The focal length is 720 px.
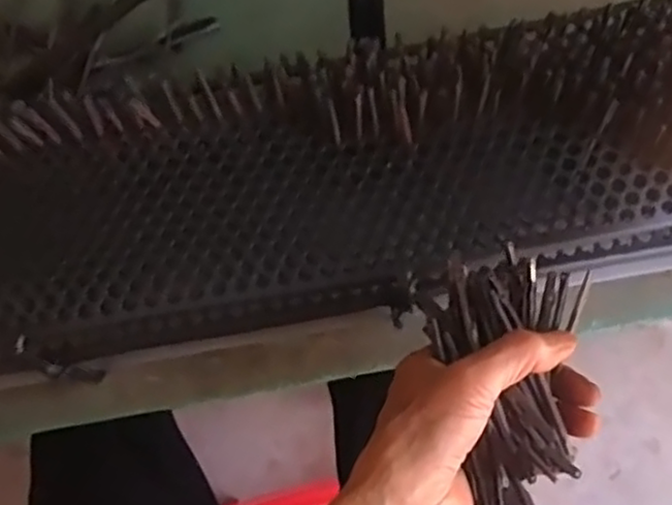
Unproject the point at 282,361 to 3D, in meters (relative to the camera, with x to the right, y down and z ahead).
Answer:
(-0.035, 0.073, 0.476)

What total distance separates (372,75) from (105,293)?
18.9cm

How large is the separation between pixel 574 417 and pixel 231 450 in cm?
77.5

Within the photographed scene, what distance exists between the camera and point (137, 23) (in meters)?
0.53

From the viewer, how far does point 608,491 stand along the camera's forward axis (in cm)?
103.5

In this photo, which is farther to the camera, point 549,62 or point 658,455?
point 658,455

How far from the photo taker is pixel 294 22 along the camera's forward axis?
1.867 ft

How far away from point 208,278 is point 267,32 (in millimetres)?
249

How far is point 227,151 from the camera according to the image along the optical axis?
425mm

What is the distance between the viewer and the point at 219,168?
424mm

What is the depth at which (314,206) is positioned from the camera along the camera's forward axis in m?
0.41

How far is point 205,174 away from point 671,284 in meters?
0.31

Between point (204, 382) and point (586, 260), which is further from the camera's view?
point (204, 382)

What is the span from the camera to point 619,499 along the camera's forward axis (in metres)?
1.03

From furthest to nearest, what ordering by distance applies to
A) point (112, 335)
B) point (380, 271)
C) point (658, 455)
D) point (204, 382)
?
point (658, 455) > point (204, 382) > point (112, 335) > point (380, 271)

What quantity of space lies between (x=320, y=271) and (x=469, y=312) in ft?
0.31

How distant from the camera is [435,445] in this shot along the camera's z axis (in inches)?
11.82

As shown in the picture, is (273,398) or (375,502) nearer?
(375,502)

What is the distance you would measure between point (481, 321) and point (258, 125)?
17.9 centimetres

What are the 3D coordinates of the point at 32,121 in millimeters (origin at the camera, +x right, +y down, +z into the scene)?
(-165, -71, 411)

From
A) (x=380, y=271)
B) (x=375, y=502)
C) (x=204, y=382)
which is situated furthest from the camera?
(x=204, y=382)

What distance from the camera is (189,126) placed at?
16.89 inches

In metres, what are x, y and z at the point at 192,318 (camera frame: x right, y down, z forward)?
(-0.083, 0.040, 0.427)
